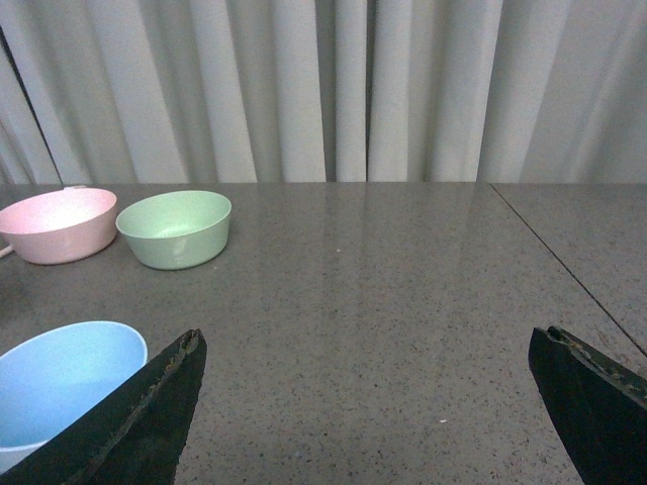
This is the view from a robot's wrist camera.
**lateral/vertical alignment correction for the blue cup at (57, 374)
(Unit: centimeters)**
15.7 cm to the left, 10.3 cm down

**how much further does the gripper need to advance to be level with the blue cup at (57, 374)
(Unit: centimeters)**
8.1 cm

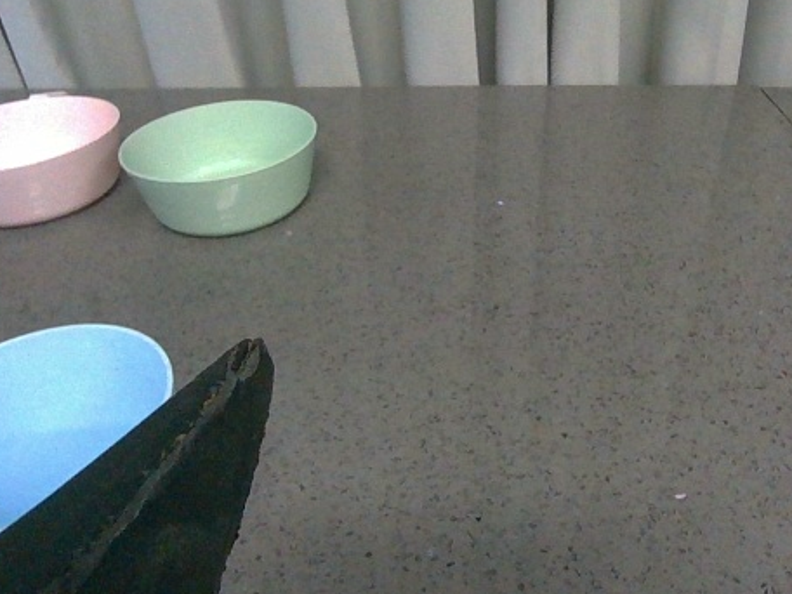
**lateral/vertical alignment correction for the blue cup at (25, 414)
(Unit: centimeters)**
15.6 cm to the left, 10.4 cm down

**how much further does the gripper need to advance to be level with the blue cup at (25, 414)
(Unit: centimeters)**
8.3 cm

